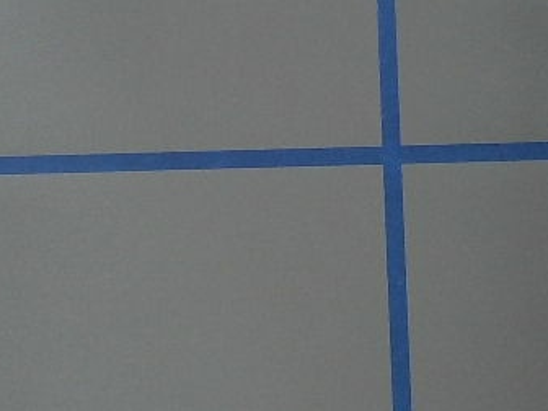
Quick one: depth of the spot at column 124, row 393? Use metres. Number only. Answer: 0.401
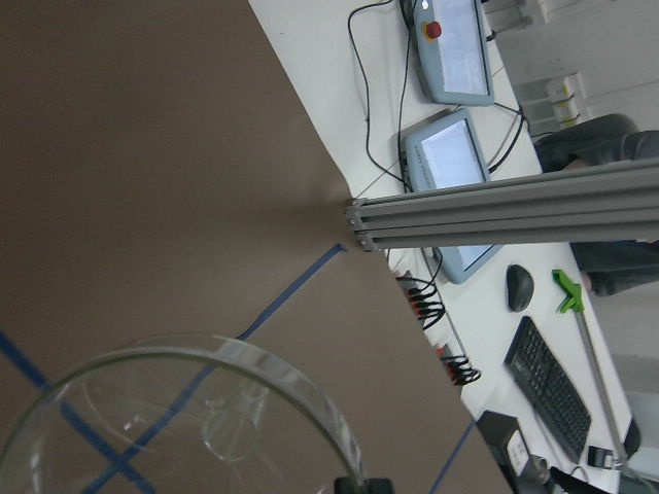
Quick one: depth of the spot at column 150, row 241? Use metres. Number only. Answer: 0.446
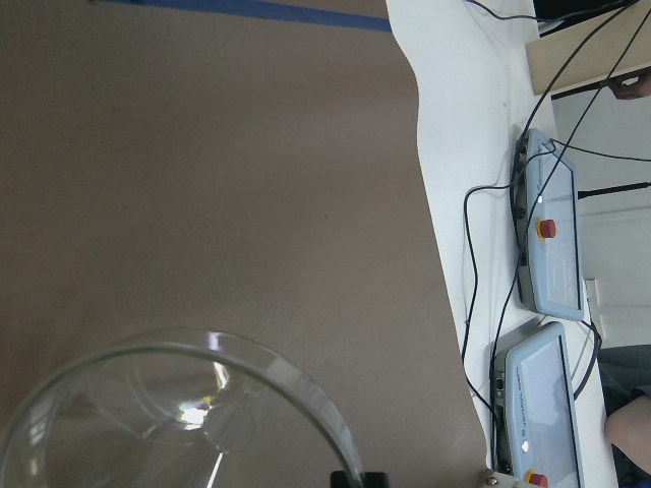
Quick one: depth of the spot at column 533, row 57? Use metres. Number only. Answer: 0.970
